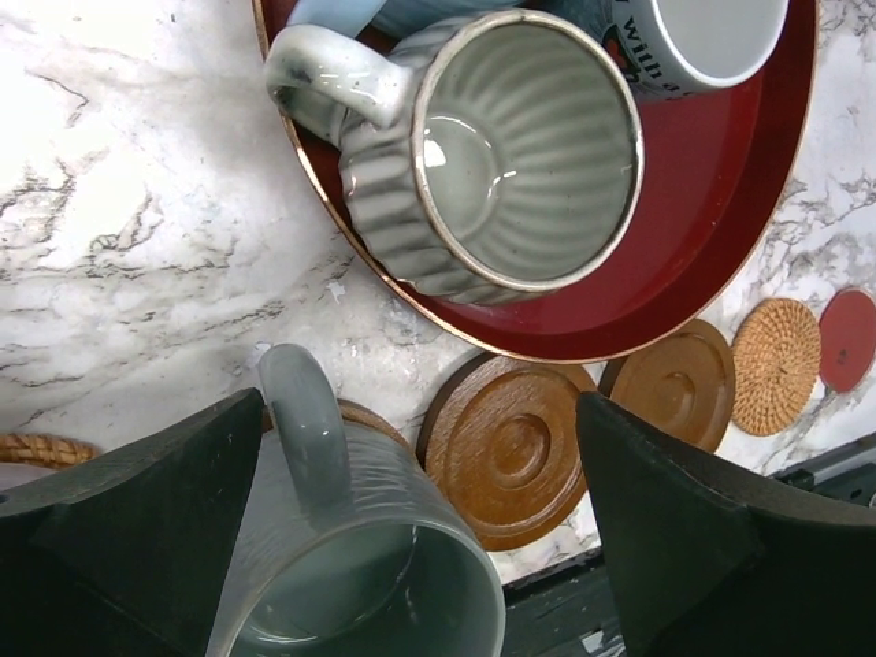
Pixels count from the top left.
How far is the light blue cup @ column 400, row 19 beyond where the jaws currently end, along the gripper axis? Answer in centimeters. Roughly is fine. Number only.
13
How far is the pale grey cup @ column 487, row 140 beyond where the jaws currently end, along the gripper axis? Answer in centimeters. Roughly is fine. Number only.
14
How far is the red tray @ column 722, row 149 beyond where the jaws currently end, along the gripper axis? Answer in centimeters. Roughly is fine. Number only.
20
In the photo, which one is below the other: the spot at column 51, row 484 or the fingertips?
the spot at column 51, row 484
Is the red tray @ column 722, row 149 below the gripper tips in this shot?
no
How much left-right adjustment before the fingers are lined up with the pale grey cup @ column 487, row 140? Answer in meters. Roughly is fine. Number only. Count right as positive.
0.03
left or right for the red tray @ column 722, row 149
right
